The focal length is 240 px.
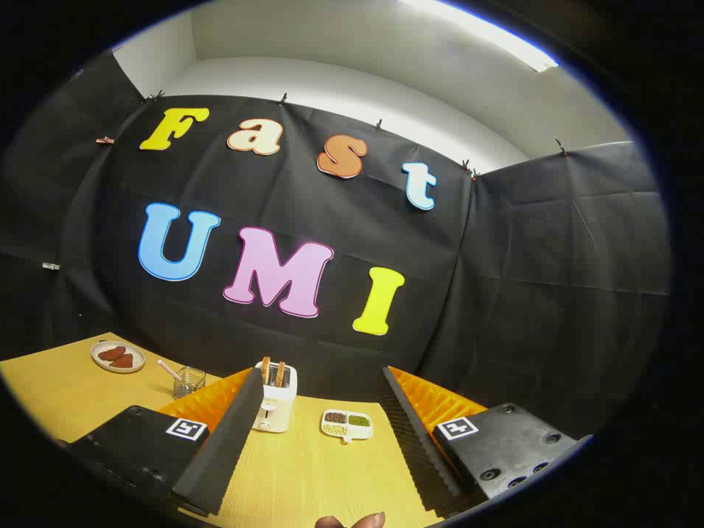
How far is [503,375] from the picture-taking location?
2.178 ft

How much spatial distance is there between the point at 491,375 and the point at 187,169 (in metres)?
1.49

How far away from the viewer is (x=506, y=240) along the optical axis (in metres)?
0.89

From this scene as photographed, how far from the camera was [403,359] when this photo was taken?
36.79 inches

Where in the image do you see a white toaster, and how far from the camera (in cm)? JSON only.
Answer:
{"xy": [274, 403], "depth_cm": 44.1}

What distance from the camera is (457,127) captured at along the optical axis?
1.28m

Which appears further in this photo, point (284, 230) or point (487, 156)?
point (487, 156)

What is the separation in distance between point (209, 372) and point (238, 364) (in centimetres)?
13.2

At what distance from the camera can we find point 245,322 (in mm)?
745

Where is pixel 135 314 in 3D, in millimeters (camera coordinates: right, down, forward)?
(-820, 217, 619)

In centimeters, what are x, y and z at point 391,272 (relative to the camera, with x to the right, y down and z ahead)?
(15.8, 3.7, 93.9)

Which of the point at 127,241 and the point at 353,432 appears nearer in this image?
the point at 353,432

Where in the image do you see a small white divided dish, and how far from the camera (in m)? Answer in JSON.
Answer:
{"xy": [348, 424], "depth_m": 0.567}

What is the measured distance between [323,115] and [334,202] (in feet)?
1.79

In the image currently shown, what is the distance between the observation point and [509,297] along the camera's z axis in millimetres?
794

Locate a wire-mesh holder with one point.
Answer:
(187, 380)

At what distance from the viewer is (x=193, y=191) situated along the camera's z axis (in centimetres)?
72.3

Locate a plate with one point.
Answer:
(117, 356)

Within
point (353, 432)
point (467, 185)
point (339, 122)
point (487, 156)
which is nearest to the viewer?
point (353, 432)

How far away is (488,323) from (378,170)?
33.81 inches

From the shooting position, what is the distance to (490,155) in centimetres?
132.9

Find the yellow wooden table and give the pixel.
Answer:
(303, 477)
